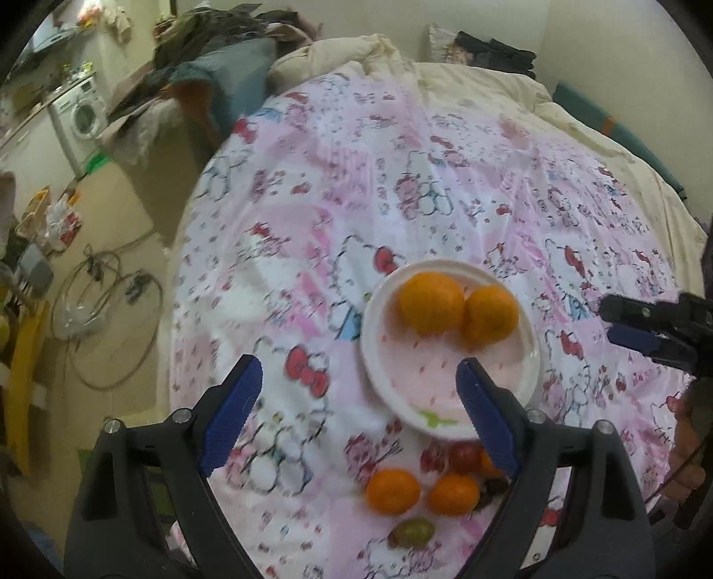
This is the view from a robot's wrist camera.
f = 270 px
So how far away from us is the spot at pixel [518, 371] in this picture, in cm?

25.4 centimetres

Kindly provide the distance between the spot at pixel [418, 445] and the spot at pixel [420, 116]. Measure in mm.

642 millimetres

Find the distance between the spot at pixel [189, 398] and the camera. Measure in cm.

23.4 centimetres

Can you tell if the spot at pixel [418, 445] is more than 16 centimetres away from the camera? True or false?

true

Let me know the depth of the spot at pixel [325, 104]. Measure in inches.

17.2 inches

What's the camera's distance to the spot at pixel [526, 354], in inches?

10.2 inches

